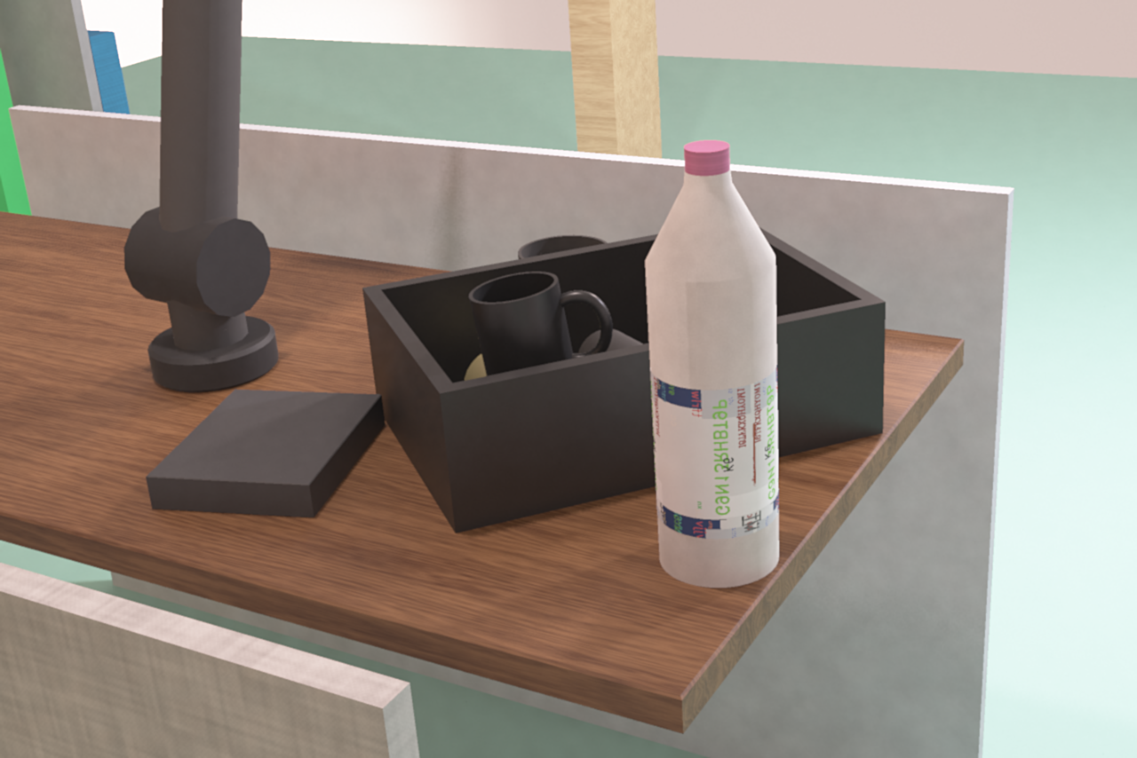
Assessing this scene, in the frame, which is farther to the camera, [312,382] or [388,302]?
[312,382]

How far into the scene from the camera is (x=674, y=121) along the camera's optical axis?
5.063 metres

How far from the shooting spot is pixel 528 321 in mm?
1171

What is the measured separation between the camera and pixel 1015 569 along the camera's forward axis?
2.338 meters

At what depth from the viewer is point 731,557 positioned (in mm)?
1056

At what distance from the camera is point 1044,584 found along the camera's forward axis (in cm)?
229.4

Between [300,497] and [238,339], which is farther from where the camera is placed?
[238,339]

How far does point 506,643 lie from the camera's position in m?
1.019

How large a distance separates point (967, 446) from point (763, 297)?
0.697 m

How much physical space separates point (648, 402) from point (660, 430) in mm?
139

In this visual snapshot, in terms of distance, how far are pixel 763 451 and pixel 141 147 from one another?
1.301m

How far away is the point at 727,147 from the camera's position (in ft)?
3.194

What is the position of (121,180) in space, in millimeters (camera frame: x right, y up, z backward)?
(-628, 279, -2098)

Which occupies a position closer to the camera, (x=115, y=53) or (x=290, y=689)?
(x=290, y=689)

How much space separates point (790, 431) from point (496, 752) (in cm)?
93.8

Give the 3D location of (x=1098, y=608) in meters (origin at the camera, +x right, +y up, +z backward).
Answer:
(0.789, -0.342, -2.224)

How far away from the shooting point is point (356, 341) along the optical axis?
1.548 meters

